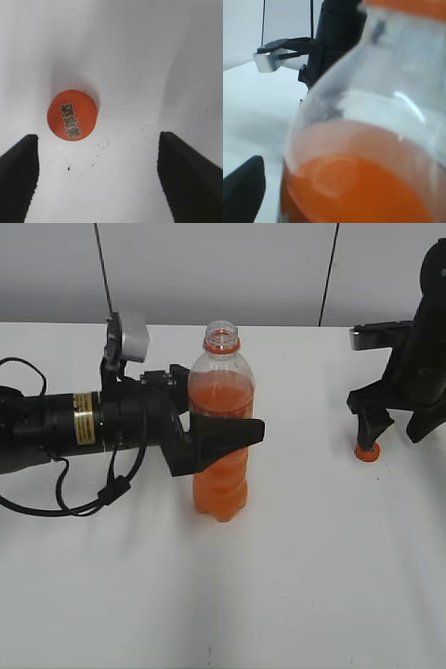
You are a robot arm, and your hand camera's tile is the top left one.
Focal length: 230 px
**how to center the jaws on the cap at pixel column 73, row 114? left or right, up or down, how much**
left by 0.014 m, up by 0.014 m

